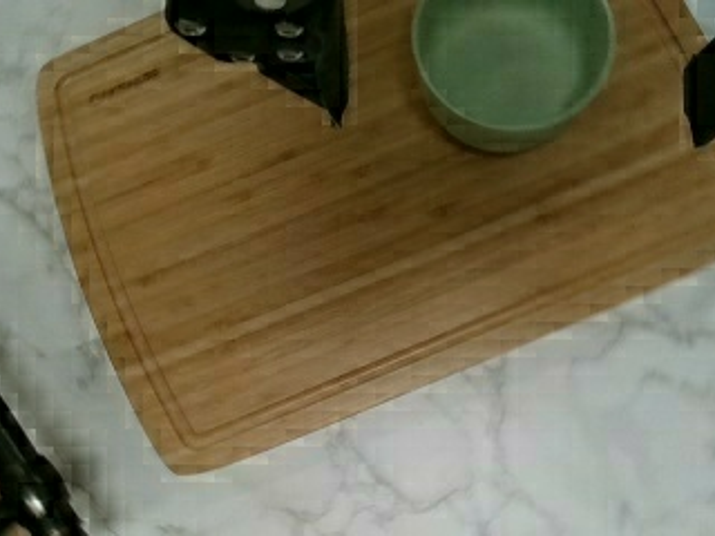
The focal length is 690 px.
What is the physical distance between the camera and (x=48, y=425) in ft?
1.45

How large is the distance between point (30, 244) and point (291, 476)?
0.753ft

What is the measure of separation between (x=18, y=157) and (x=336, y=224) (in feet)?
0.73

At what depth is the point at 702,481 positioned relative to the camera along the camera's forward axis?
1.343 ft

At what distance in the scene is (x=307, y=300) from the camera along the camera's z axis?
42.8cm

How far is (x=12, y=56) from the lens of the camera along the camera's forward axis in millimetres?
485

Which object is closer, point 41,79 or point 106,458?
point 106,458

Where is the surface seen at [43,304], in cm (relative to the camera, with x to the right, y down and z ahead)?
(-20.3, 2.4, 45.5)

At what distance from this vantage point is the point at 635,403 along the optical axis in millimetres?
418

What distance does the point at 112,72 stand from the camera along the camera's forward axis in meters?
0.47

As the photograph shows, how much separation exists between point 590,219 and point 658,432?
0.14 m

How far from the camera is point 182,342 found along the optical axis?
1.401 feet

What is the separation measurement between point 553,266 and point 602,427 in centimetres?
10.2

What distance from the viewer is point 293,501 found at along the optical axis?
0.42 meters

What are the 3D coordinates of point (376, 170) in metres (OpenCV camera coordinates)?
(0.012, -0.062, 0.439)

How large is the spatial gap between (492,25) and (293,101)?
0.452 ft

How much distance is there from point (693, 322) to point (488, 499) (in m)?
0.17

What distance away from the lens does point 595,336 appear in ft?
1.40

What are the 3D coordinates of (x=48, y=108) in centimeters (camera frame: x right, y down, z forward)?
(-20.6, -10.7, 46.7)
